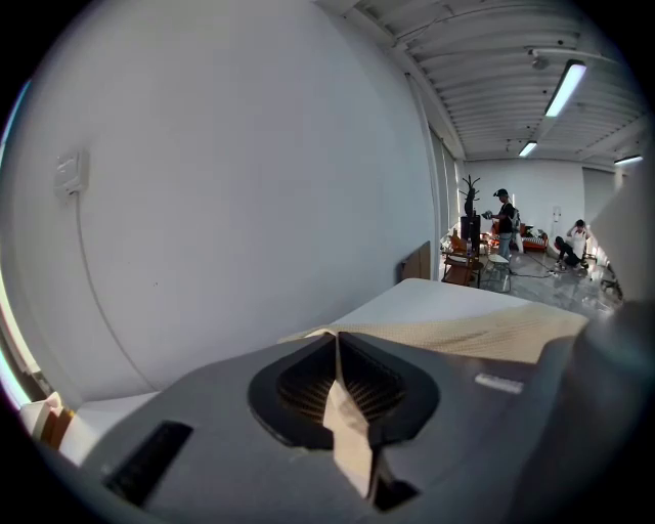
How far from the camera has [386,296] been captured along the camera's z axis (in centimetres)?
44.4

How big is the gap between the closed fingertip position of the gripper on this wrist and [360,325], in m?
0.254

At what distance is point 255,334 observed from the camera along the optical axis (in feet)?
1.149

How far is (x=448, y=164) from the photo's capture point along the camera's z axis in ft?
8.359

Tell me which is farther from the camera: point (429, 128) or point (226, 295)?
point (429, 128)

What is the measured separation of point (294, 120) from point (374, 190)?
1.337 feet

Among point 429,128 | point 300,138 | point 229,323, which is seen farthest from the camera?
point 429,128

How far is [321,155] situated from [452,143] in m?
3.930

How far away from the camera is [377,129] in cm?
60.2

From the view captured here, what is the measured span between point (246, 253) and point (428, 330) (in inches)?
16.86

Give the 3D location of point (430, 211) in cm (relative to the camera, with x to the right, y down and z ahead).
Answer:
(85.2, -42.6, 117.8)

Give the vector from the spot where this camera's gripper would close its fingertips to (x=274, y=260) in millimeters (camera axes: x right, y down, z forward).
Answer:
(-150, -53, 263)

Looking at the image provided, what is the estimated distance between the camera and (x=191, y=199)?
9.33 inches

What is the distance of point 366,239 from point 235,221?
46.9 cm

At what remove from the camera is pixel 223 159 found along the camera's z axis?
0.861 ft

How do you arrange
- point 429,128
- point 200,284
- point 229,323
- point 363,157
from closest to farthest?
1. point 200,284
2. point 229,323
3. point 363,157
4. point 429,128

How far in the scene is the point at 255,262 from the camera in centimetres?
34.1

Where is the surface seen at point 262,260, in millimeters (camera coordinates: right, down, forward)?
(-165, 0, 352)

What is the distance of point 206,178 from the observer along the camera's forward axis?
248 millimetres

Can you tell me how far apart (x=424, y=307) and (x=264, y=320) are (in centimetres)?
41.0

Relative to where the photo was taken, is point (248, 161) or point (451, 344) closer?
point (451, 344)

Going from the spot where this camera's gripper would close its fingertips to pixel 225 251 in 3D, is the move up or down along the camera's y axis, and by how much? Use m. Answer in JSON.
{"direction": "up", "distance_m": 0.073}

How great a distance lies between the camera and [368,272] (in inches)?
25.30

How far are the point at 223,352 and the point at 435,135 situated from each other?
3.567 m

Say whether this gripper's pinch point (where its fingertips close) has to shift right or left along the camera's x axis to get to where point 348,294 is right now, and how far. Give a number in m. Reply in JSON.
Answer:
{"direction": "right", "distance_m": 0.054}

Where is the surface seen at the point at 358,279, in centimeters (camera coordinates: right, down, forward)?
(10.6, 7.7, 60.1)
